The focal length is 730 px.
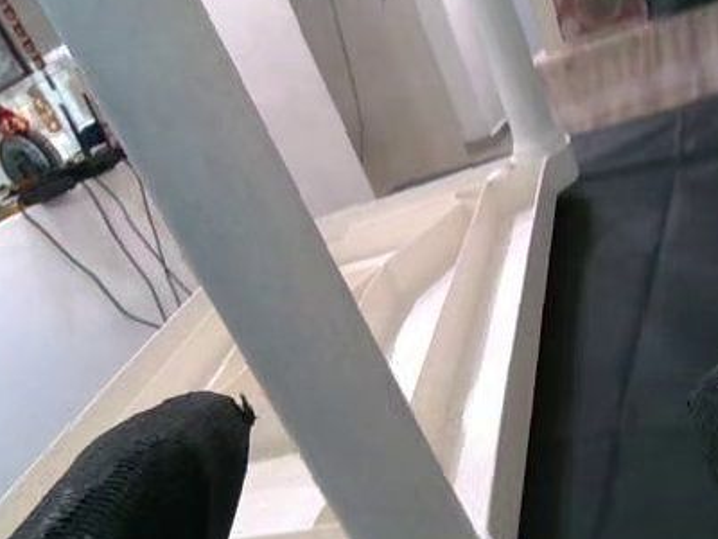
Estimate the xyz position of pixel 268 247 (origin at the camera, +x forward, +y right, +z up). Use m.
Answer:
(0.196, -0.024, 0.006)

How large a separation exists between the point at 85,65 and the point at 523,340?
0.271m

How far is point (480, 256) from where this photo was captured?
0.478 m

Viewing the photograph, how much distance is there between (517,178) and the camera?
1.890ft

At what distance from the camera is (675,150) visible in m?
0.627

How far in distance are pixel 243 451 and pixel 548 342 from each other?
341 mm

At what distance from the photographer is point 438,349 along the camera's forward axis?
0.374 meters

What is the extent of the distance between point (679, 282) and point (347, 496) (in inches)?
11.52

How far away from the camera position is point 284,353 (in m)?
0.201

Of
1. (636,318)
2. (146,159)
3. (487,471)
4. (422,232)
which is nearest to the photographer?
(146,159)

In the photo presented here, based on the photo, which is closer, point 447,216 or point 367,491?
point 367,491

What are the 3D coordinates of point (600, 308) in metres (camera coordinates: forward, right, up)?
(0.431, 0.146, -0.023)

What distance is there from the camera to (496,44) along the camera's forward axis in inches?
21.80

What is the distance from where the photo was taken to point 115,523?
0.231ft

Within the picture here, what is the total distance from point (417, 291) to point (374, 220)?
0.131 meters

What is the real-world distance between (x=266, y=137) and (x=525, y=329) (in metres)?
0.242

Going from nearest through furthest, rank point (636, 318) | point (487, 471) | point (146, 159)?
point (146, 159)
point (487, 471)
point (636, 318)

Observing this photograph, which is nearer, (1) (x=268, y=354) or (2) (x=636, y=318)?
(1) (x=268, y=354)

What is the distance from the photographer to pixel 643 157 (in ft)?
2.097

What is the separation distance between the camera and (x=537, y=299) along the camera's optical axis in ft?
1.472

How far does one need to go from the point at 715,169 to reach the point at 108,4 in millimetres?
501

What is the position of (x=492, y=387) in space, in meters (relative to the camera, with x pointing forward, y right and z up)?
(0.344, 0.064, -0.057)

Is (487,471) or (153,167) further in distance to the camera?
(487,471)
